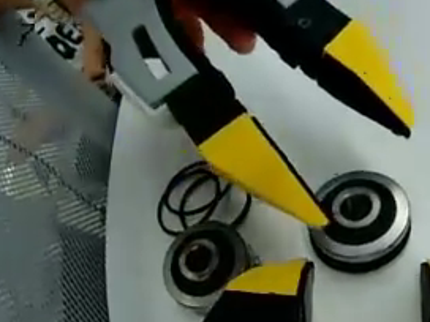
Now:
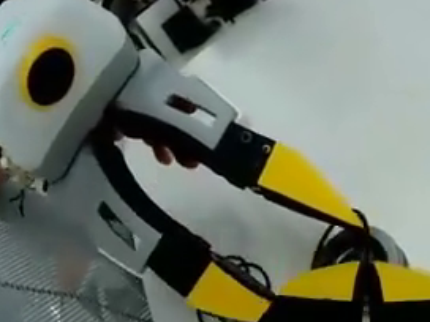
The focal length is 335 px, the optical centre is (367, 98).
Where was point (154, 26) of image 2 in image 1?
out of view
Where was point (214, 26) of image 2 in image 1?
out of view
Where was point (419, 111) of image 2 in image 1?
out of view
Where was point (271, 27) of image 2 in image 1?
out of view
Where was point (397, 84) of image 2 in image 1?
out of view
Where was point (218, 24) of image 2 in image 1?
out of view
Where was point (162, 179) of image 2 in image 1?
hidden
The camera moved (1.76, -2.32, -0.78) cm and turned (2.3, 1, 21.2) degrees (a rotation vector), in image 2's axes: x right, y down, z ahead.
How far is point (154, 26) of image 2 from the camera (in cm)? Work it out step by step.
In image 1: out of view, so can't triangulate
Depth: about 298.4 cm
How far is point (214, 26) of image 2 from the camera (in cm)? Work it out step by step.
In image 1: out of view, so can't triangulate
Depth: about 334.0 cm
